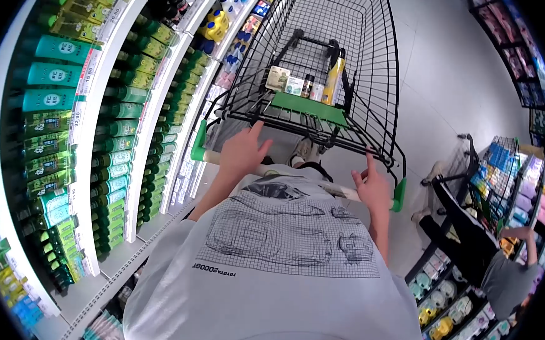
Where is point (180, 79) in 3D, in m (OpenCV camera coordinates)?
(-0.377, -0.373, 0.657)

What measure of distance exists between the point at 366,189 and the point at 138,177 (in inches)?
28.79

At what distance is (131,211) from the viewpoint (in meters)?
0.624

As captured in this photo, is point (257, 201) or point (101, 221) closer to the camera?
point (257, 201)

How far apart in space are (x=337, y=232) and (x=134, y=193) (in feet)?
2.356

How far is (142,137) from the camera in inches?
21.41

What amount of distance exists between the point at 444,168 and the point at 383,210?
170.9cm

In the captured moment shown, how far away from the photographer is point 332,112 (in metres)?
0.655

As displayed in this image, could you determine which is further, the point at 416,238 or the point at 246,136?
the point at 416,238

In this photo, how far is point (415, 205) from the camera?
1427 mm

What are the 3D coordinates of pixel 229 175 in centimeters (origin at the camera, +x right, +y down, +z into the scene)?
(-8.3, 1.1, 36.3)

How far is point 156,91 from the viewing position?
499 millimetres

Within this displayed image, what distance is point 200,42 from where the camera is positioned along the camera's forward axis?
68.8 cm

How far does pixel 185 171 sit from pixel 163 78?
0.734m

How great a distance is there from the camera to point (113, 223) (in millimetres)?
518

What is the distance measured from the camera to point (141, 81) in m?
0.417

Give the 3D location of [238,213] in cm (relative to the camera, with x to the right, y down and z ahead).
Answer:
(-4.3, 5.7, 24.3)

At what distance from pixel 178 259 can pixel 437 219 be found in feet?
7.596

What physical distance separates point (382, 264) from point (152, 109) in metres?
0.713

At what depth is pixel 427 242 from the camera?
144.3 cm

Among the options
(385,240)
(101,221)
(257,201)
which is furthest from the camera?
(101,221)

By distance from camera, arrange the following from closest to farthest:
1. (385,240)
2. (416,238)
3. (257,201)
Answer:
1. (257,201)
2. (385,240)
3. (416,238)
